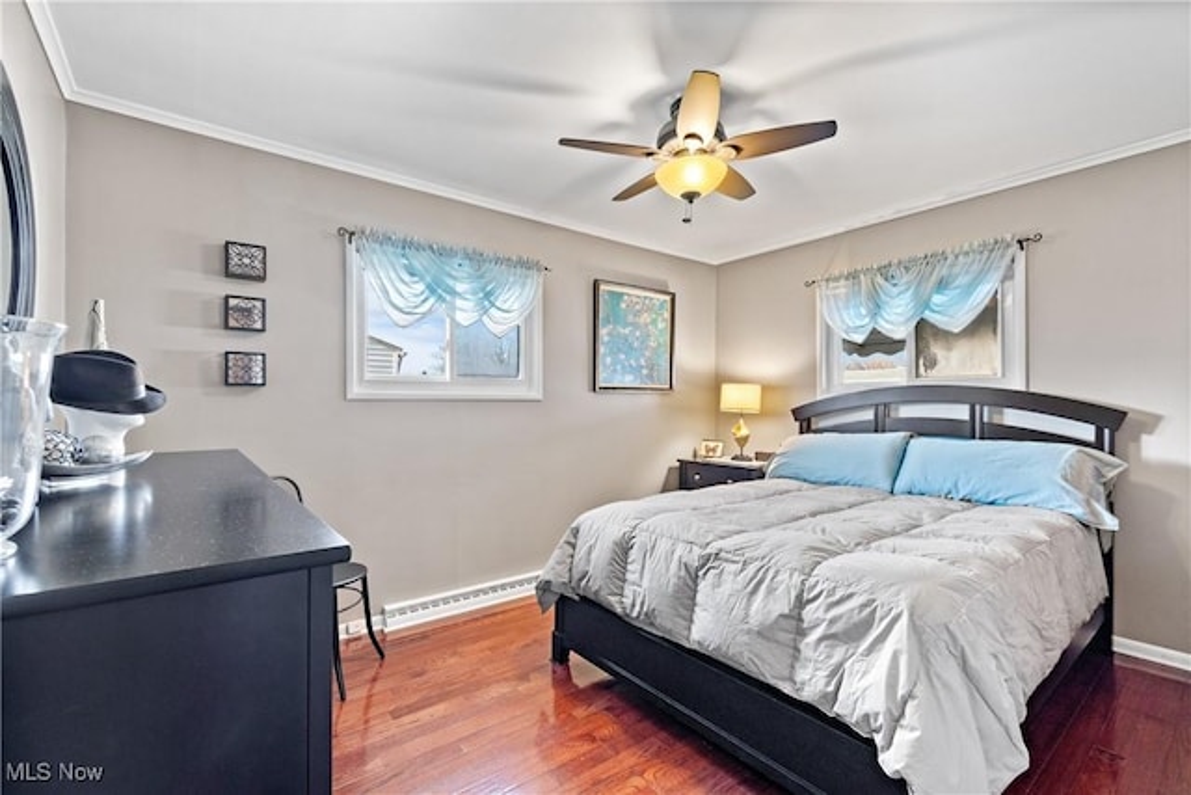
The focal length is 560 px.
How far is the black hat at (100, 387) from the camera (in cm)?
123.6
